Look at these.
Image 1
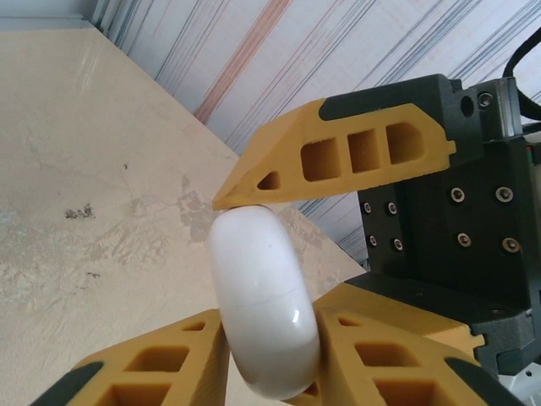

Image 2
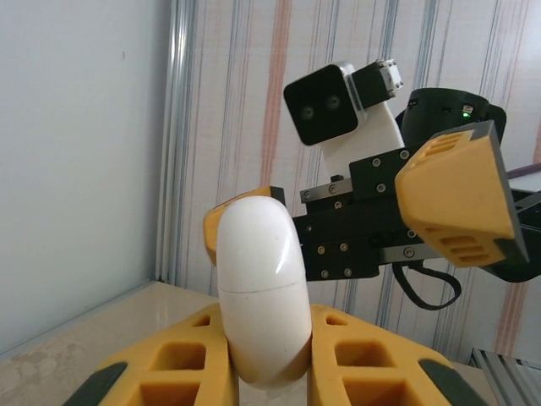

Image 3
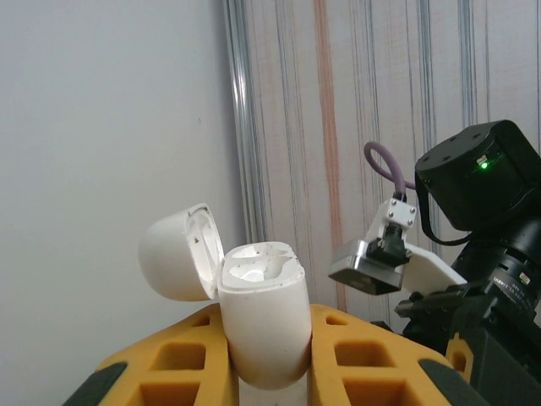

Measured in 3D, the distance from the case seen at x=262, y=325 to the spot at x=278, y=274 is 1.2 cm.
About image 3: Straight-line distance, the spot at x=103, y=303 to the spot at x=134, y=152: 32.5 cm.
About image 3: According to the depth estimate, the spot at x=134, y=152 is 72.8 cm from the camera.
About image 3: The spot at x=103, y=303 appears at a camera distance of 67.1 cm.
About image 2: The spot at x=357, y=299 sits 72.2 cm from the camera.
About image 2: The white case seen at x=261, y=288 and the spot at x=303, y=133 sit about 15.7 cm from each other.
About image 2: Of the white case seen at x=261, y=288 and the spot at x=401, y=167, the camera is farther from the spot at x=401, y=167.
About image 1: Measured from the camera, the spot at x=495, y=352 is 9.6 cm away.
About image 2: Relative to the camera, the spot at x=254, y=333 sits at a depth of 6.6 cm.
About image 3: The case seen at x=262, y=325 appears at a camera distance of 6.6 cm.
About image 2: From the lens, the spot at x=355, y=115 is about 19.4 cm away.
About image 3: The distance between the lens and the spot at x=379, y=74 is 73.7 cm.
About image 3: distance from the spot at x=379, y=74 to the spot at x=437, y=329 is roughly 64.9 cm
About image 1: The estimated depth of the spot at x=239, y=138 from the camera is 68.8 cm.
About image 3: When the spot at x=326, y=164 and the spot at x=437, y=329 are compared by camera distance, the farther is the spot at x=326, y=164.
